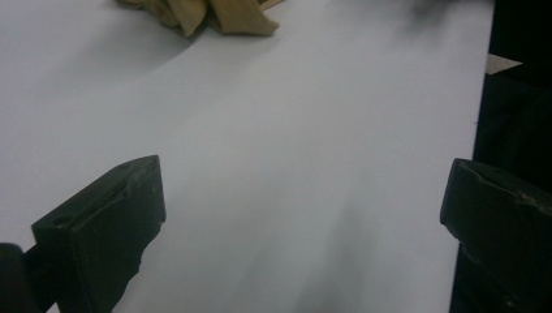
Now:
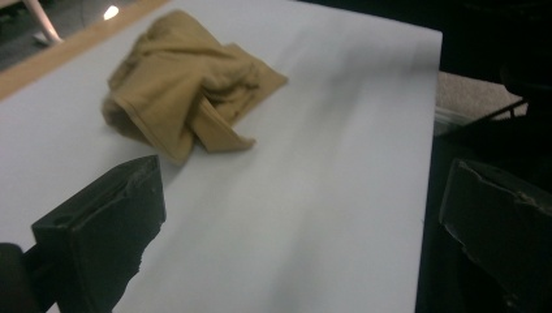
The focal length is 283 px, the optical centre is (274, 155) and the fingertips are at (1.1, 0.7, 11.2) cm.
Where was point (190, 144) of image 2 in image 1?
[203, 16]
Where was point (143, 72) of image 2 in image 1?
out of view
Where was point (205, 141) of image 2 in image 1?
[220, 18]
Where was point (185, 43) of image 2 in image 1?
out of view
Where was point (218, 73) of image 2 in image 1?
out of view
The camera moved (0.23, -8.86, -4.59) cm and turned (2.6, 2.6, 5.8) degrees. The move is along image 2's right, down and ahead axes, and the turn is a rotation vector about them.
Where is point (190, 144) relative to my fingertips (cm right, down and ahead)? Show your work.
Same point in image 1: (203, 16)
Lens distortion: small
Corrected for the turn = (203, 16) rotated by (-2.6, -2.6, -5.8) degrees = (178, 38)
Disparity in y = 38 - 144 = -106 px
Pixels from centre = 38 - 155 = -117 px
Depth = (focal length · move down - pixels from centre · move ahead) / disparity = (283 · (-8.86) - (-117) · (-4.59)) / (-106) = (-2507.38 - 537.03) / (-106) = -3044.41 / (-106) = 28.7 cm
Right of the camera = (x - centre x) · depth / focal length = (190 - 274) · 28.7 / 283 = -8.5 cm
Down from the camera = (y - centre y) · depth / focal length = (144 - 155) · 28.7 / 283 = -1.1 cm
Offset = (right, down, depth) - fingertips = (-8.5, -1.1, 28.7) - (1.1, 0.7, 11.2) = (-9.6, -1.8, 17.5) cm
Between the fingers? no
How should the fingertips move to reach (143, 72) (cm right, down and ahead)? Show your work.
Same point in image 1: out of view, so can't triangulate
Depth by eye ≈ 26.0 cm
Right of the camera = (x - centre x) · depth / focal length = (143 - 274) · 26.0 / 283 = -12.0 cm
Down from the camera = (y - centre y) · depth / focal length = (72 - 155) · 26.0 / 283 = -7.6 cm
Offset = (right, down, depth) - fingertips = (-12.0, -7.6, 26.0) - (1.1, 0.7, 11.2) = (-13.1, -8.3, 14.8) cm
Between the fingers? no
